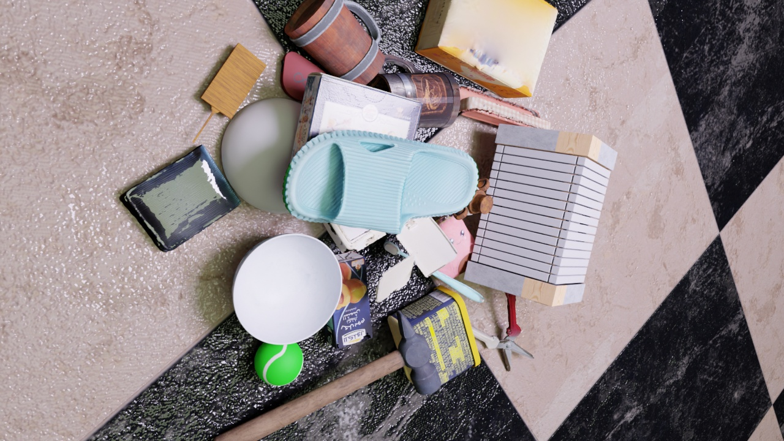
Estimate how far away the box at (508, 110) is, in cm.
89.5
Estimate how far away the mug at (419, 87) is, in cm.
79.3
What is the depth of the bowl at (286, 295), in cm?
73.7
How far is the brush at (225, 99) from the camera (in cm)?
68.7
